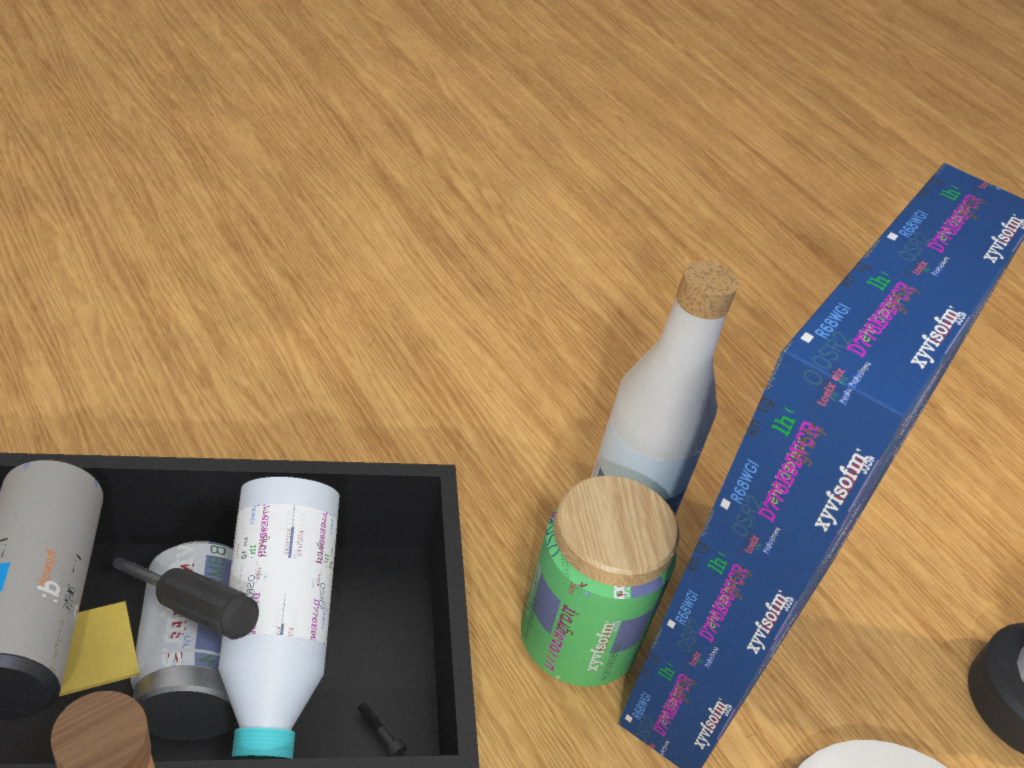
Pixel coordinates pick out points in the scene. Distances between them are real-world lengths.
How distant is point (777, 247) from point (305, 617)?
2.097ft

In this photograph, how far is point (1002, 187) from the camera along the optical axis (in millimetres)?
1176

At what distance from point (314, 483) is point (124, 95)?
0.621m

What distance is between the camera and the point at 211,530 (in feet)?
2.245

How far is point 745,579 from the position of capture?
522 mm

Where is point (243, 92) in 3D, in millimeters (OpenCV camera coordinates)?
(-265, -287, 1082)

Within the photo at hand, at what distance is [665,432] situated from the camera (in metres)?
0.635

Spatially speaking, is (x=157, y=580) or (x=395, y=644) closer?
(x=157, y=580)

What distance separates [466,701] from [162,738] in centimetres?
17.4

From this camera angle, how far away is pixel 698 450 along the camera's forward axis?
65.9cm

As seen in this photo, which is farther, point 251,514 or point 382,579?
point 382,579

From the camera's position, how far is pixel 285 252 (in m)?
0.916

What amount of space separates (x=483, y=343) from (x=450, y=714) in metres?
0.359

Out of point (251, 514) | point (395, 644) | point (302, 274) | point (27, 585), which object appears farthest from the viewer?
point (302, 274)

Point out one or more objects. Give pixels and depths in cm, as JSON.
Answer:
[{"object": "bottle", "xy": [288, 607], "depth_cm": 55.8}, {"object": "screwdriver", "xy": [200, 599], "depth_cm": 54.9}]

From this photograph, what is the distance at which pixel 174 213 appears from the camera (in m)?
0.931

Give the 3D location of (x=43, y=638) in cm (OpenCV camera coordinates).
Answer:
(-22.5, 12.2, 52.6)

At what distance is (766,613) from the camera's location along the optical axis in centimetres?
52.6
